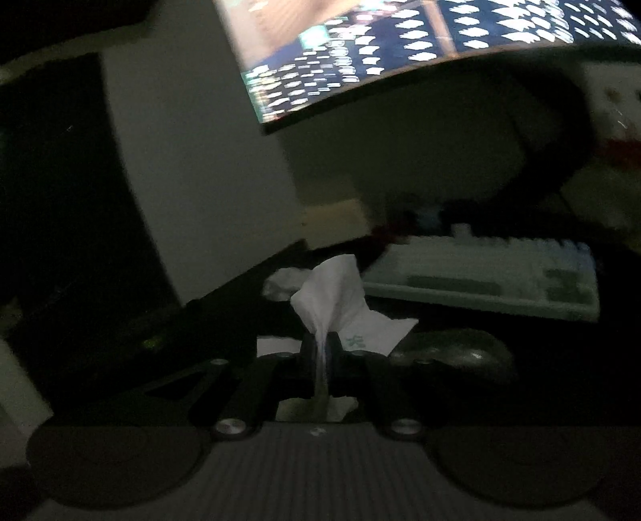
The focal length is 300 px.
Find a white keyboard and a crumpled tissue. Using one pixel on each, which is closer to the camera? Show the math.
White keyboard: pixel (492, 280), depth: about 29.7 cm
Crumpled tissue: pixel (285, 280), depth: about 46.0 cm
Compare the depths: 29.7 < 46.0
Answer: white keyboard
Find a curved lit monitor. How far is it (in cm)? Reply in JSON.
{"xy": [400, 51], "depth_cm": 25.4}
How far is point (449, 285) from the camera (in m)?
0.322
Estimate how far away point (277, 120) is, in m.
0.401
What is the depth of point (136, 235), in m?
1.122
